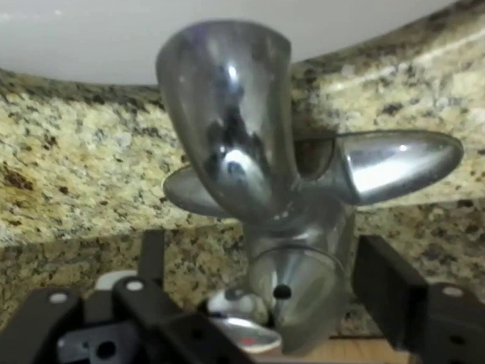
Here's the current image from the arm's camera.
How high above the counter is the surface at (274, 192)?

Its height is 3.0 in.

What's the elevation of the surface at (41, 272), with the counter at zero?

It's 1.1 in up.

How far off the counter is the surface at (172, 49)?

It's 2.3 in up.

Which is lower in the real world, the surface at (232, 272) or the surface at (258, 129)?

It's the surface at (232, 272).

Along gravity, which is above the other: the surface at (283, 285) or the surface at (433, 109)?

It's the surface at (283, 285).

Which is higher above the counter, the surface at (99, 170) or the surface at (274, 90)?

The surface at (274, 90) is higher.

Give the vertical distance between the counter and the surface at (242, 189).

It's 3.1 in up.

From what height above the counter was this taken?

The camera is at 6.7 in.

